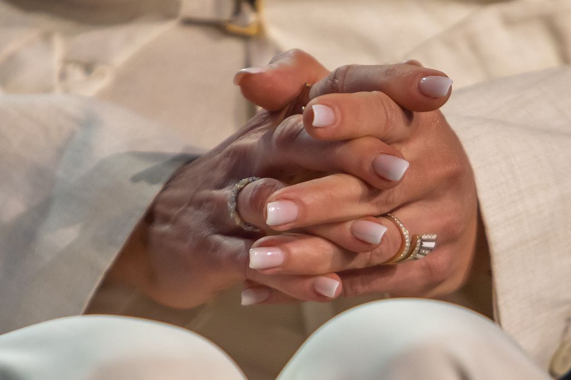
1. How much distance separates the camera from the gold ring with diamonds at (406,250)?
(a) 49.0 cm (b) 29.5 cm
(b) 29.5 cm
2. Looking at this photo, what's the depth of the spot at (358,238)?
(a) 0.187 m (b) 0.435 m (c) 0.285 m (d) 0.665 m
(c) 0.285 m
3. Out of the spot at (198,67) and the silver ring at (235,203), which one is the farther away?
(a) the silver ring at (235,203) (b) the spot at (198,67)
(b) the spot at (198,67)
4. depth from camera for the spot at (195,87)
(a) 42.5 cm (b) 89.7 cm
(a) 42.5 cm
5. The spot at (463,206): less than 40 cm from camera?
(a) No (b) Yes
(b) Yes
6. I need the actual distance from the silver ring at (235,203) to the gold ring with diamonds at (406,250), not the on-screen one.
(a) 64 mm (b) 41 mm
(a) 64 mm
